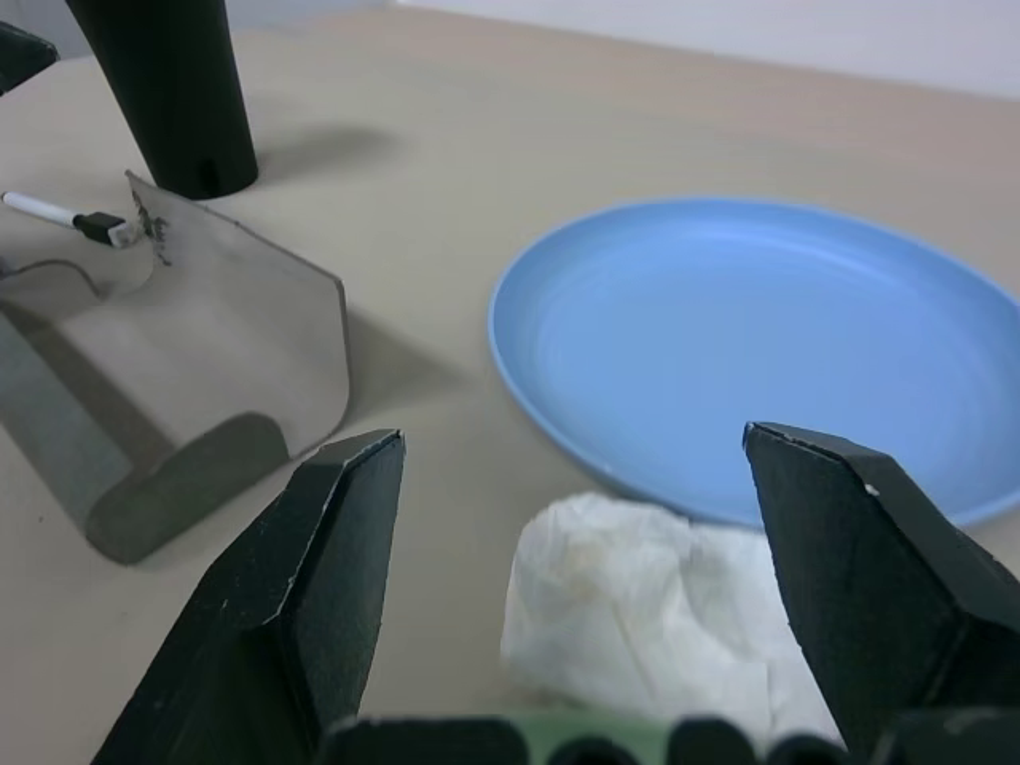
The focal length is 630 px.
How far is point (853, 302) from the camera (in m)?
0.255
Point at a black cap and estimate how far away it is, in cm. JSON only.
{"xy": [99, 228], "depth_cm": 31.9}
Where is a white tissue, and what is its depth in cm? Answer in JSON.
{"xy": [636, 614], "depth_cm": 13.5}
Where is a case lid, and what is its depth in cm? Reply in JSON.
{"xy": [239, 321], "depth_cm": 26.2}
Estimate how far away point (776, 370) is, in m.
0.226
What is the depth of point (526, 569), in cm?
14.2
